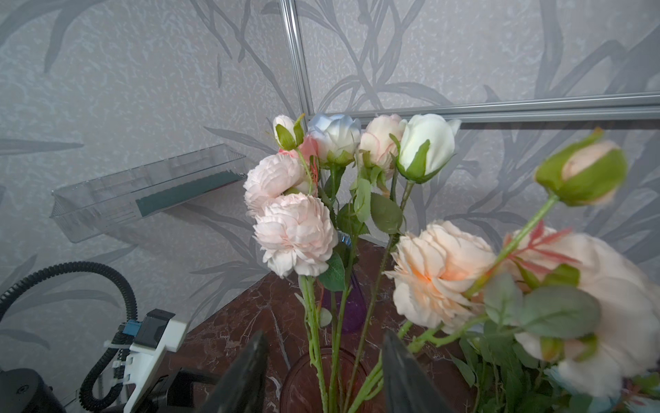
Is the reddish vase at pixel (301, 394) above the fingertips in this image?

no

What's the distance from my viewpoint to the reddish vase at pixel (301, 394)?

26.4 cm

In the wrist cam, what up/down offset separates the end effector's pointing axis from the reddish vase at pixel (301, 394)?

20.8 cm down

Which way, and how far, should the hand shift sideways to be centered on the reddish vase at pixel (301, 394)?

2.0 cm left

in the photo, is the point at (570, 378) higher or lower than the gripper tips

lower

